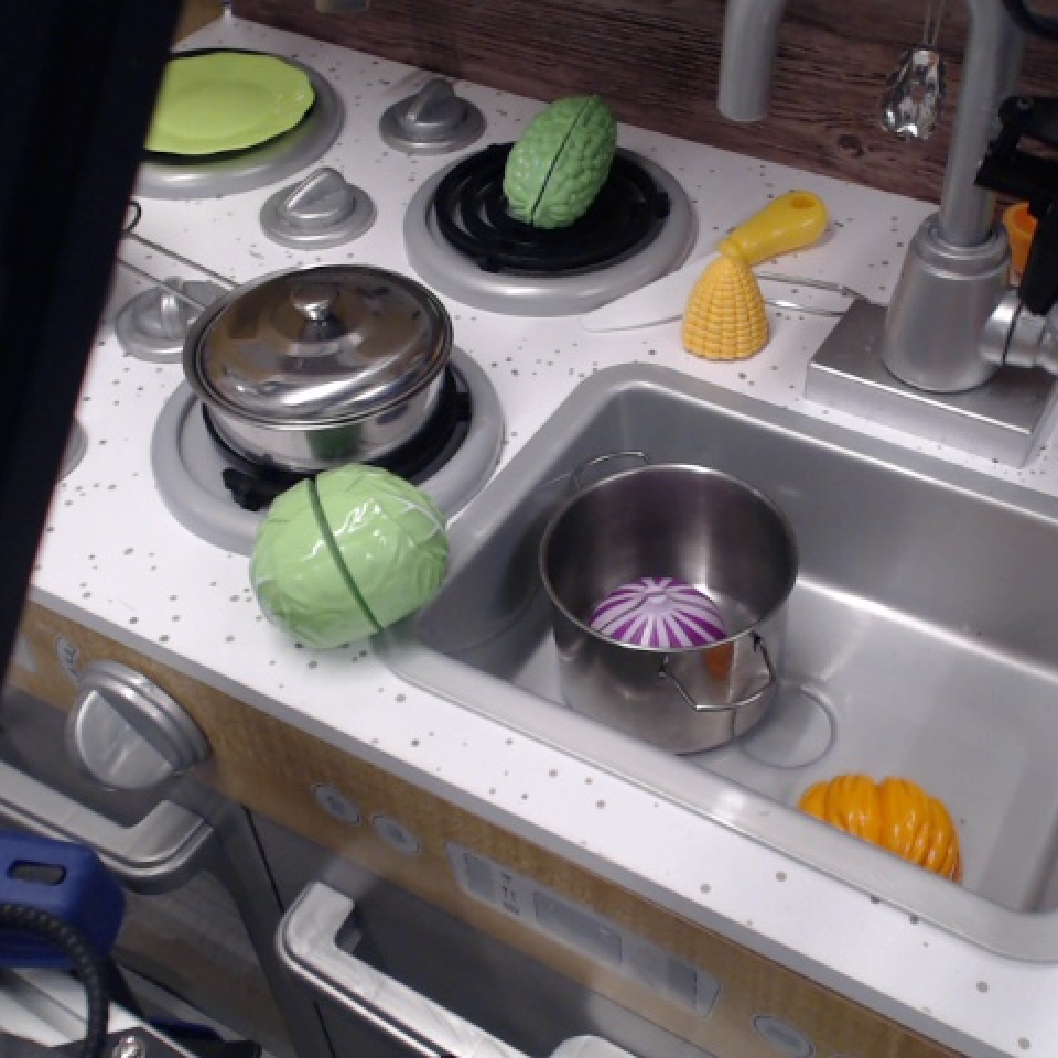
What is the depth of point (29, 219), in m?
0.14
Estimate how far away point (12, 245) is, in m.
0.14
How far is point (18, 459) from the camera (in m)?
0.15
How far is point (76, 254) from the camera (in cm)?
14.3
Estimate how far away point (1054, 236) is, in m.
0.42
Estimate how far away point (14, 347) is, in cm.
14.4
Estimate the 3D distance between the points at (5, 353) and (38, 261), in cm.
1.1
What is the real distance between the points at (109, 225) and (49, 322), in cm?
1.2
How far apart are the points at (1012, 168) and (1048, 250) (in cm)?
2.8
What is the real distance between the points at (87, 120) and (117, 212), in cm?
1.1
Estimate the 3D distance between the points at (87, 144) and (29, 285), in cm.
1.6
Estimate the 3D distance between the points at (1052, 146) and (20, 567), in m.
0.34
